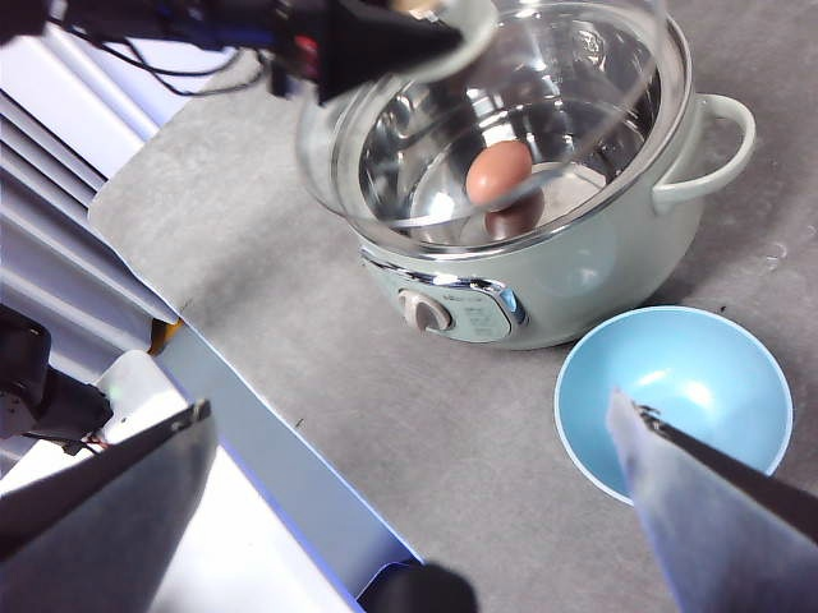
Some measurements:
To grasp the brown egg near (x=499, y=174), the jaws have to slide right.
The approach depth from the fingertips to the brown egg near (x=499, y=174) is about 304 mm.
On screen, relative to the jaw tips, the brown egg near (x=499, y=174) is higher.
